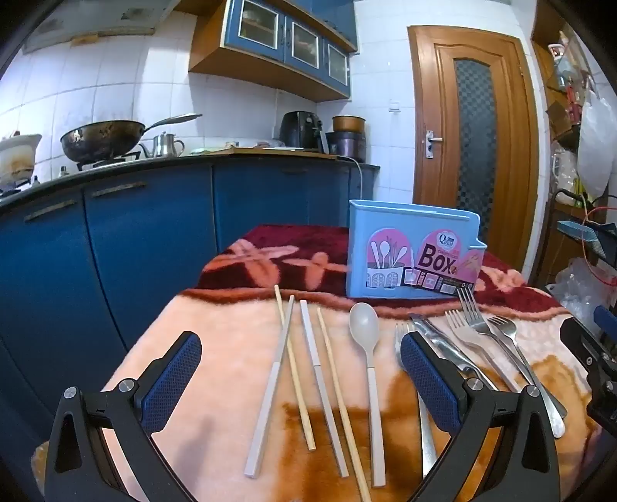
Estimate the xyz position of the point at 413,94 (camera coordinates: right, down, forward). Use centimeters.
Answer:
(73.0, -112.9, 116.2)

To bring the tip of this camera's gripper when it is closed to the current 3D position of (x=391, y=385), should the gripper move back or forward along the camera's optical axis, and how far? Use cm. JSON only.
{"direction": "forward", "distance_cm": 2.0}

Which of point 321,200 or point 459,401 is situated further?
point 321,200

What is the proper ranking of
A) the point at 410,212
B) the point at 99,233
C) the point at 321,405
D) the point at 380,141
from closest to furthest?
the point at 321,405, the point at 410,212, the point at 99,233, the point at 380,141

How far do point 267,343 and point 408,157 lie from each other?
62.27 inches

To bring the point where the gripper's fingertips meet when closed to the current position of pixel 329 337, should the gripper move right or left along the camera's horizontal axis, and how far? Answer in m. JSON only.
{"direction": "right", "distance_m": 0.024}

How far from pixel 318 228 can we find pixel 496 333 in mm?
446

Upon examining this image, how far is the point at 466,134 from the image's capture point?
1.029m

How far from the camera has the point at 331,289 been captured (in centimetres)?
29.7

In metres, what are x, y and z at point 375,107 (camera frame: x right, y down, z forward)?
(0.506, -1.101, 1.359)

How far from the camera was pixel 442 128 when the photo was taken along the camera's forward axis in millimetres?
1091

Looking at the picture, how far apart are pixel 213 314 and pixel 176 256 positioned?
1.524 ft

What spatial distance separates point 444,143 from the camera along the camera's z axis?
1122mm

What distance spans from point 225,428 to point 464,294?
276 millimetres

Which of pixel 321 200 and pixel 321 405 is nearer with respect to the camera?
pixel 321 405

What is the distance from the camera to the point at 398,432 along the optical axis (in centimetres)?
11.4

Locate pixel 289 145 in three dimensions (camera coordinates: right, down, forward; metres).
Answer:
(-0.078, -0.659, 1.206)

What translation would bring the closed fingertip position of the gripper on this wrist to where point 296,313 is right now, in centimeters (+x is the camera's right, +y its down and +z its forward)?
(-0.7, 1.5, 10.6)

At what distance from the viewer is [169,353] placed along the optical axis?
8.2 centimetres

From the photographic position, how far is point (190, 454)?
9.5 cm

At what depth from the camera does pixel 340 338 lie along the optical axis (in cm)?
20.3

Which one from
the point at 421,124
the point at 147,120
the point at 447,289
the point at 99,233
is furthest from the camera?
the point at 421,124

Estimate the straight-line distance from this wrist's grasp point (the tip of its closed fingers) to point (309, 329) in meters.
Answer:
0.078

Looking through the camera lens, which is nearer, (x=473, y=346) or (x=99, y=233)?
(x=473, y=346)

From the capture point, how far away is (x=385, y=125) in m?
1.373

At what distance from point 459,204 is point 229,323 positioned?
1496 mm

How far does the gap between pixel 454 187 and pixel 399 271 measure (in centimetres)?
132.2
